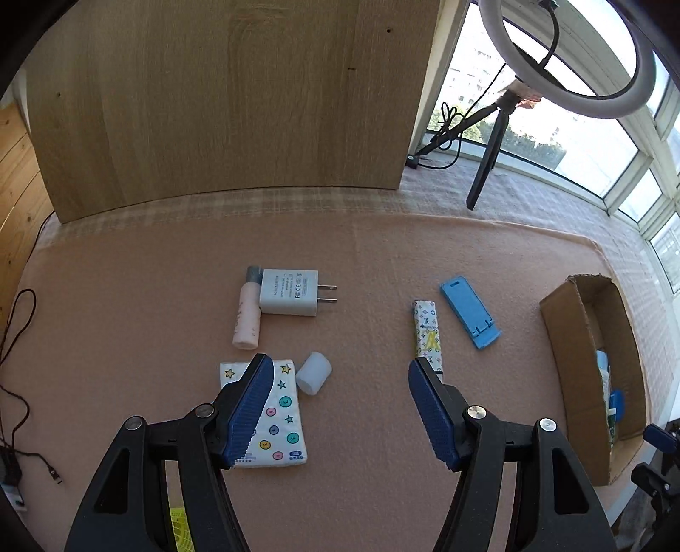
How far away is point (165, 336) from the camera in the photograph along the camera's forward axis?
19.0 cm

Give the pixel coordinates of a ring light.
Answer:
(565, 64)

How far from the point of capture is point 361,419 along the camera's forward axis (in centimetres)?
18.3

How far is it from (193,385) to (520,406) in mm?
302

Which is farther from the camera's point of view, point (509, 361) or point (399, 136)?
point (399, 136)

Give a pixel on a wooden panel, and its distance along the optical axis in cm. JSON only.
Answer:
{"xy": [221, 98], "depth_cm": 19.7}

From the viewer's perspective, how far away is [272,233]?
26.0cm

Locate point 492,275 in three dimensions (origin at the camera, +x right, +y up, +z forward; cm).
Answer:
(17.9, 1.7, 27.4)

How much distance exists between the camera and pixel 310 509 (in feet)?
0.465

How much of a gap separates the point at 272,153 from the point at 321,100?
83 millimetres

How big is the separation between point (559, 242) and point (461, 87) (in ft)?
1.045

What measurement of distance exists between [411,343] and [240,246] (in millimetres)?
188

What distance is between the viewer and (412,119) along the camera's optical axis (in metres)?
0.248

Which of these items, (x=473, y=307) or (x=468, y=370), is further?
(x=473, y=307)

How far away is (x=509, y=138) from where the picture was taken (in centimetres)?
41.4

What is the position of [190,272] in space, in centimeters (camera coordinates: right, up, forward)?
(-14.7, 1.7, 22.5)

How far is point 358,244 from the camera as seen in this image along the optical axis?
0.267m

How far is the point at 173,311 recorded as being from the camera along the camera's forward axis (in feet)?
0.664

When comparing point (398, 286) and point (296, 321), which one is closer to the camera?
point (296, 321)
